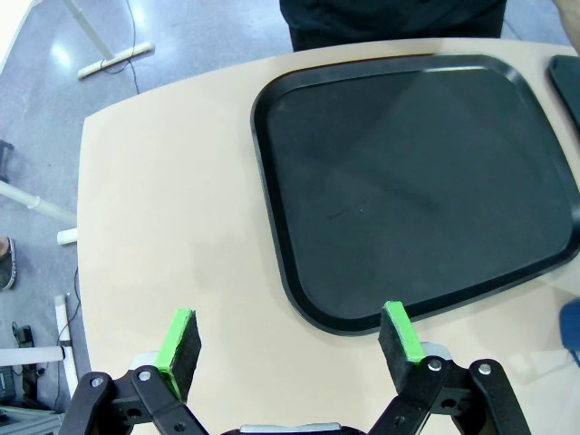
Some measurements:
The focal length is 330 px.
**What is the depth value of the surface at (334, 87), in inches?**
12.8 inches

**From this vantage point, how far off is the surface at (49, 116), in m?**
1.458 meters

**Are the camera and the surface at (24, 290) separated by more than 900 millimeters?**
yep

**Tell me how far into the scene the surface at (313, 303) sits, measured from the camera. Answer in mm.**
272 millimeters

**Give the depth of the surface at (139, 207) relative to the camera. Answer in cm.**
31.2 centimeters

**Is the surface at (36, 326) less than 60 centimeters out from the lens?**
nope

